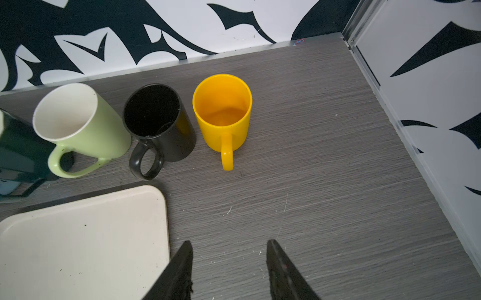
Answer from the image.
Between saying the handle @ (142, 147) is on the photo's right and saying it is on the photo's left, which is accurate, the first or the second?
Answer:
the second
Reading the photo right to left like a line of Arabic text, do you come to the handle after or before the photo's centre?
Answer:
after
